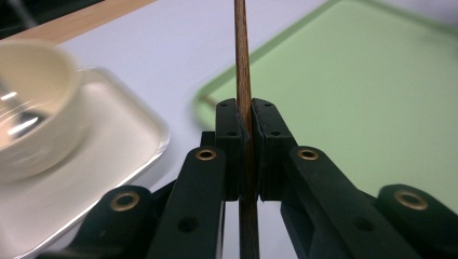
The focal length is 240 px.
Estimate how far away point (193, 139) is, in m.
0.227
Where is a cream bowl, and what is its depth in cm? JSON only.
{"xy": [32, 103], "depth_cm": 22.7}
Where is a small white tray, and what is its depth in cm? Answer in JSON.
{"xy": [108, 162], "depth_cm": 20.8}
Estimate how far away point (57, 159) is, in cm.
18.6
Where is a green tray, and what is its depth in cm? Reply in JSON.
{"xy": [350, 81], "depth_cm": 28.5}
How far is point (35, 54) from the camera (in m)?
0.206
